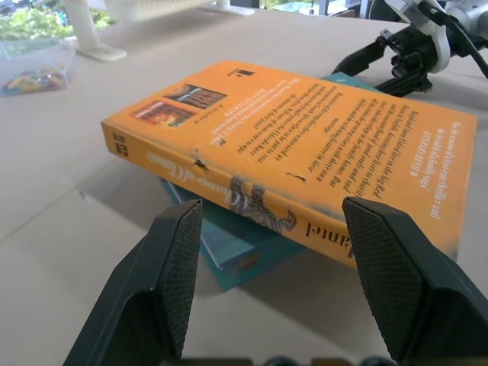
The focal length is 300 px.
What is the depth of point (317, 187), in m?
0.16
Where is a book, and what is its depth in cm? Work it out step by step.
Position in the image: (273, 144)
Endpoints: (105, 119), (464, 201)
Apparent size = √((464 - 105)² + (201 - 119)²) = 368 px
True size ≈ 23.2 cm
Depth = focal length · true size / apparent size = 300 · 23.2 / 368 = 18.9 cm
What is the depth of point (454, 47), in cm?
32.9
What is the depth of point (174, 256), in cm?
7.1
